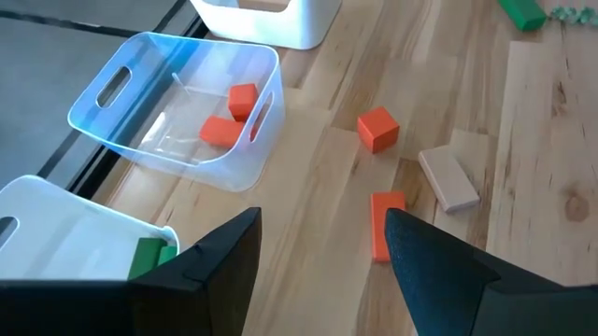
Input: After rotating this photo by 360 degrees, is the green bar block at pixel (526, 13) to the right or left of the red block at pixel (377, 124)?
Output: Right.
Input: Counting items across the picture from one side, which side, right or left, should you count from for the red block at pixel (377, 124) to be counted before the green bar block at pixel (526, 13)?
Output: Left.
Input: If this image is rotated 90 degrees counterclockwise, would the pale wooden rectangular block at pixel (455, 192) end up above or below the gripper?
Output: Above.
